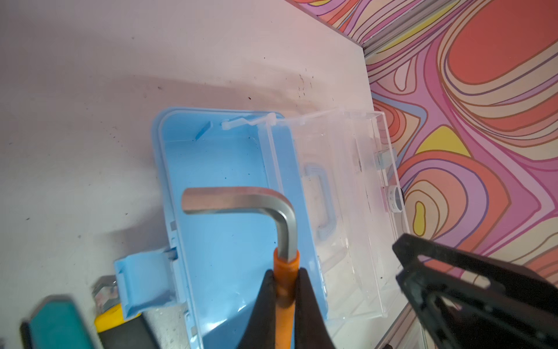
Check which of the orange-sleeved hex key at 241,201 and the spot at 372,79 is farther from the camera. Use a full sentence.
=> Given the orange-sleeved hex key at 241,201 and the spot at 372,79, the farther one from the lens is the spot at 372,79.
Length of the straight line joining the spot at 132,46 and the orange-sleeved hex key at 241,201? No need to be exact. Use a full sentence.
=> The distance from the spot at 132,46 to the orange-sleeved hex key at 241,201 is 0.26 meters.
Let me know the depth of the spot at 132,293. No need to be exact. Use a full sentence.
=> The image puts the spot at 132,293 at a depth of 0.17 meters.
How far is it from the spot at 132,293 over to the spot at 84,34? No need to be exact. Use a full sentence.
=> The real-world distance between the spot at 132,293 and the spot at 84,34 is approximately 0.24 meters.
